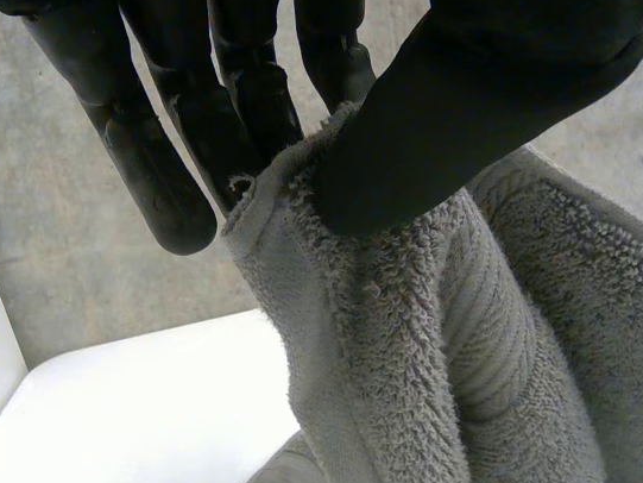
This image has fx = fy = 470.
The front-to-back separation from the spot at column 294, row 83 back to the spot at column 619, row 196 is 18 cm.
The depth of the spot at column 162, row 391 is 51 cm.
The estimated depth of the spot at column 208, row 361 from the camera is 56 cm.
In this image, the depth of the spot at column 94, row 364 is roughly 57 cm.
A string stretched from the spot at column 162, row 391 to the spot at column 159, row 250 would measure 19 cm.
